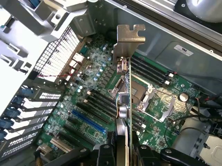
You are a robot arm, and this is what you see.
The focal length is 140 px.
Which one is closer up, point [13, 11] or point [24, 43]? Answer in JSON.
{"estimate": "point [13, 11]"}
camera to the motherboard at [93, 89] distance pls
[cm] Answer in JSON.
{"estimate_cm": 33.2}
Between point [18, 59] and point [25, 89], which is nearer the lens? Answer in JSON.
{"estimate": "point [25, 89]"}
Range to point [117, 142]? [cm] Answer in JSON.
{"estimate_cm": 11.4}
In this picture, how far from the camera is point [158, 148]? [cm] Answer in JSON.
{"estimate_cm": 31.6}
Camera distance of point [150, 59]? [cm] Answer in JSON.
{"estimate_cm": 34.0}
